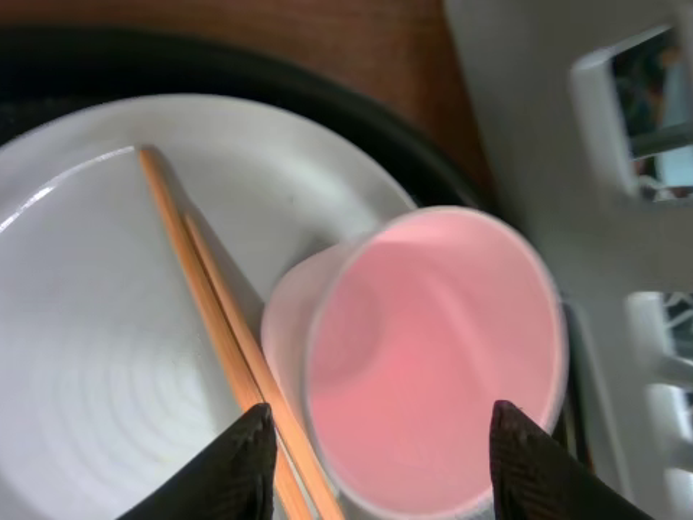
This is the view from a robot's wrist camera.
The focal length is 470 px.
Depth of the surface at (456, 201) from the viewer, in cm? The surface at (456, 201) sits about 21 centimetres away.
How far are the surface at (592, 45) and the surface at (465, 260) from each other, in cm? Roughly 11 centimetres.
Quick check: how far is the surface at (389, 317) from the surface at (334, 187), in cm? The distance is about 6 centimetres.
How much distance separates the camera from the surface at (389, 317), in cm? Somewhere near 18 centimetres.
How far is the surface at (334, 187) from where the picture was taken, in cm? Around 19 centimetres.
